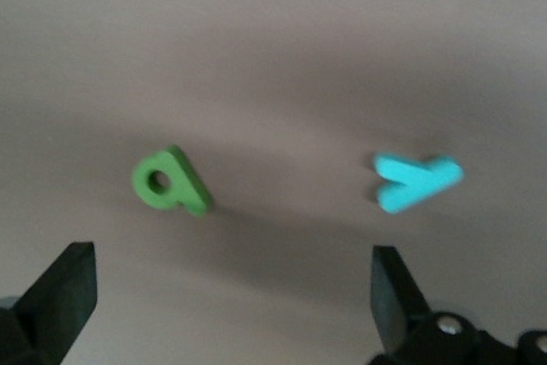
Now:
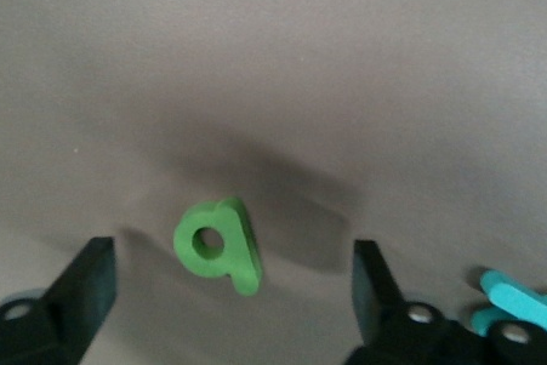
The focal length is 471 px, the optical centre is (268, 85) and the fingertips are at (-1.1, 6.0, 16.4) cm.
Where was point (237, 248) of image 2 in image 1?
[181, 183]
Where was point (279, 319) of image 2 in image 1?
[232, 229]
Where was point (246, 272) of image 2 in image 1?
[194, 198]
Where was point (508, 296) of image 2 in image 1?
[396, 170]
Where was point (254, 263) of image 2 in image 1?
[198, 191]
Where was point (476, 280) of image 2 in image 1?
[369, 164]
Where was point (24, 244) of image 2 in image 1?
[17, 203]
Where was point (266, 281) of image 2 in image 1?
[212, 202]
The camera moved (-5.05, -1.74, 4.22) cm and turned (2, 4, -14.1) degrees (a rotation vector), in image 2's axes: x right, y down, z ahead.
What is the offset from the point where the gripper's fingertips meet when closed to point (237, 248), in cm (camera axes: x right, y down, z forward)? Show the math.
Match in image 1: (181, 183)
Lens distortion: small
Corrected for the turn = (181, 183) rotated by (-2, -4, 14.1) degrees = (122, 173)
Shift in x = 122 - 237 = -115 px
Pixels from centre = 122 - 268 = -146 px
Depth = (focal length × move right - pixels from centre × move ahead) / shift = (471 × (-5.05) - (-146) × 4.22) / (-115) = (-2378.55 - (-616.12)) / (-115) = -1762.43 / (-115) = 15.3 cm
Right of the camera = (x - centre x) × depth / focal length = (237 - 268) × 15.3 / 471 = -1.0 cm
Down from the camera = (y - centre y) × depth / focal length = (248 - 85) × 15.3 / 471 = 5.3 cm
Offset = (right, down, depth) - fingertips = (-1.0, 5.3, 15.3) - (-1.1, 6.0, 16.4) = (0.1, -0.7, -1.1) cm
If I closed now, would that point be between the fingertips? yes
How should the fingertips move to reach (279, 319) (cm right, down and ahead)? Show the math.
Match in image 1: (232, 229)
Lens distortion: small
Corrected for the turn = (232, 229) rotated by (-2, -4, 14.1) degrees = (162, 231)
Shift in x = 162 - 279 = -117 px
Pixels from centre = 162 - 268 = -106 px
Depth = (focal length × move right - pixels from centre × move ahead) / shift = (471 × (-5.05) - (-106) × 4.22) / (-117) = (-2378.55 - (-447.32)) / (-117) = -1931.23 / (-117) = 16.5 cm
Right of the camera = (x - centre x) × depth / focal length = (279 - 268) × 16.5 / 471 = 0.4 cm
Down from the camera = (y - centre y) × depth / focal length = (319 - 85) × 16.5 / 471 = 8.2 cm
Offset = (right, down, depth) - fingertips = (0.4, 8.2, 16.5) - (-1.1, 6.0, 16.4) = (1.5, 2.2, 0.1) cm
If I closed now, would that point be between the fingertips? no
